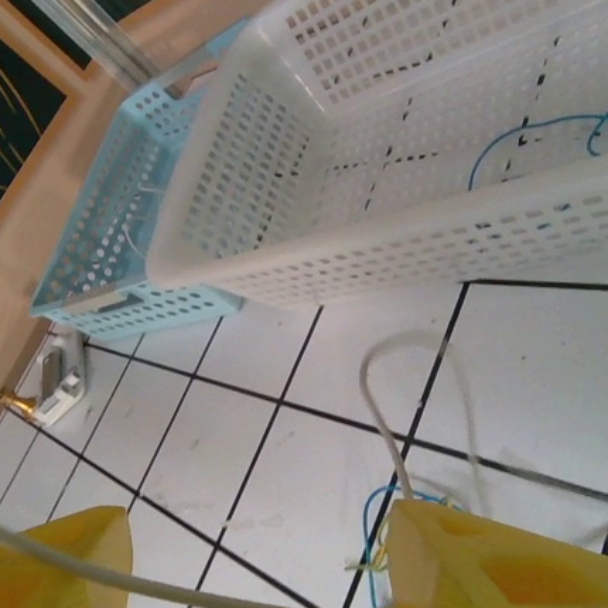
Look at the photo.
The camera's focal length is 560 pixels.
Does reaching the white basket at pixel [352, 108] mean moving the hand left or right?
right
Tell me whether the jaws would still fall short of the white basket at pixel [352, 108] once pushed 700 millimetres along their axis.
no
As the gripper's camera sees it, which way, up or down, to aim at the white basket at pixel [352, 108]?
up
